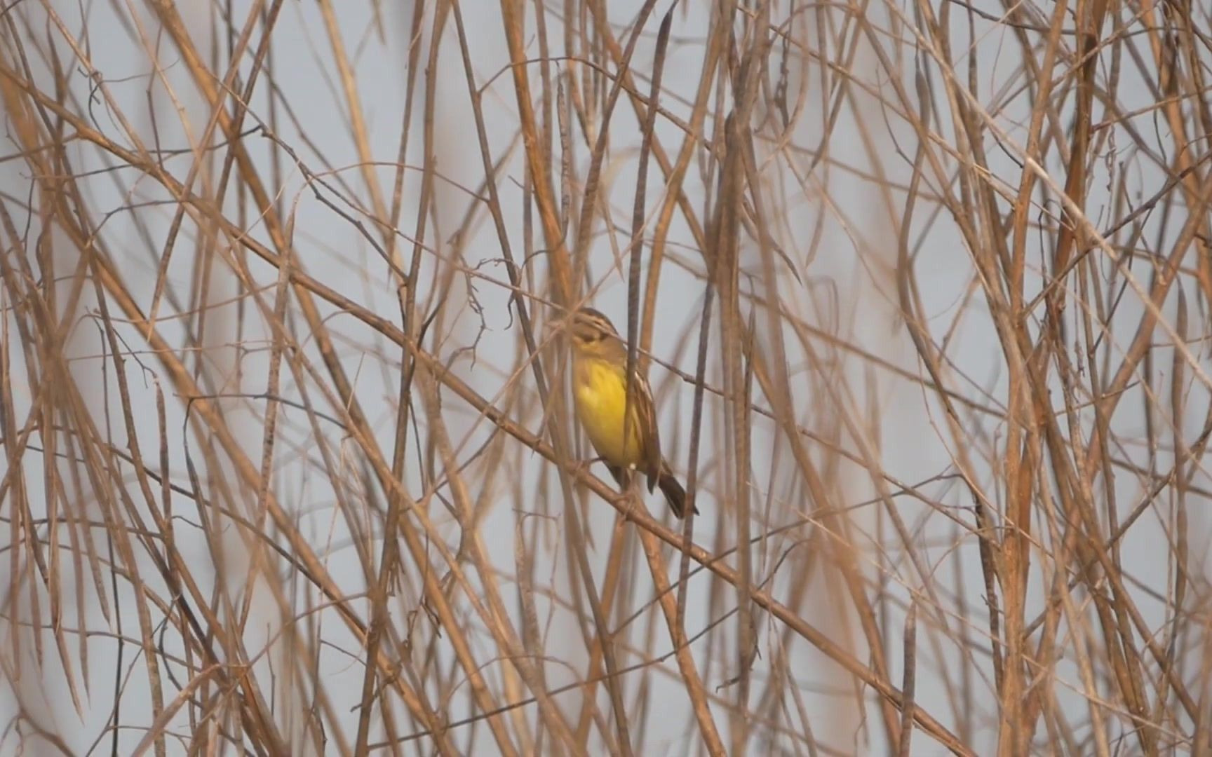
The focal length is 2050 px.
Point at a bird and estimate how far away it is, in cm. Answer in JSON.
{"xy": [617, 405], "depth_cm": 121.9}
